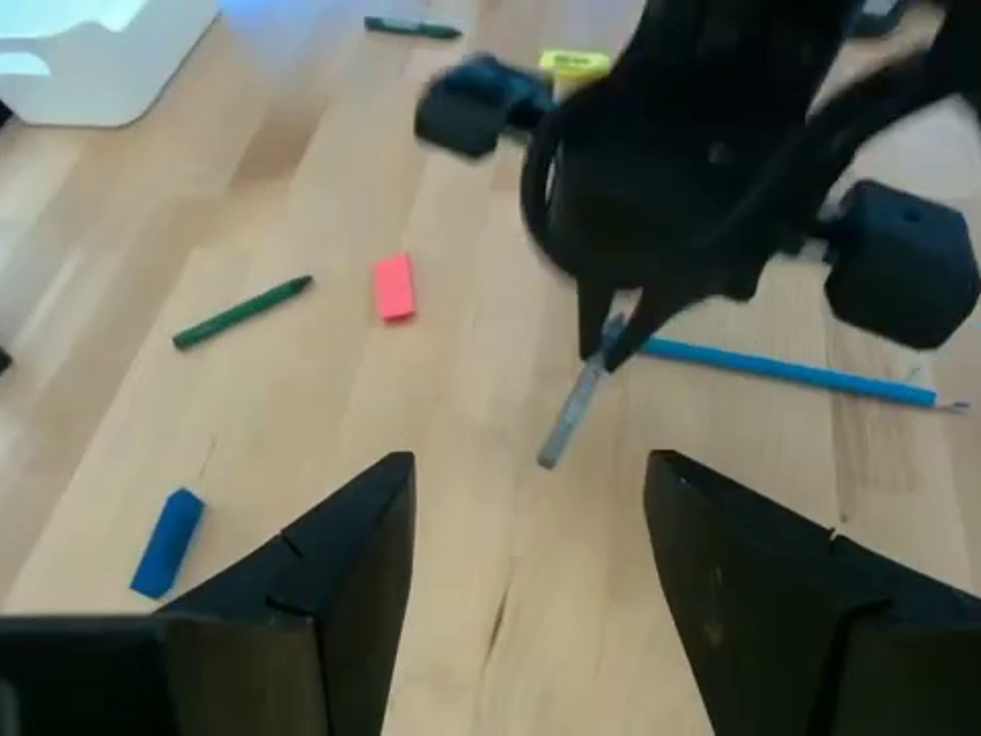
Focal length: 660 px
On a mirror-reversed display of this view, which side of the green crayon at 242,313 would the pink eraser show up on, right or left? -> left
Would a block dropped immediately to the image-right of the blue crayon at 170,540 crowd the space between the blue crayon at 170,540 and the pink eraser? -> yes
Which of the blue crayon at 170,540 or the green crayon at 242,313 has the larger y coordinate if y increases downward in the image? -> the blue crayon
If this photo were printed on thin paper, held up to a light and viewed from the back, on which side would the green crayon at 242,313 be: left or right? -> right
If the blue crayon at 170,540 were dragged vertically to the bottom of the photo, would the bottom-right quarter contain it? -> no
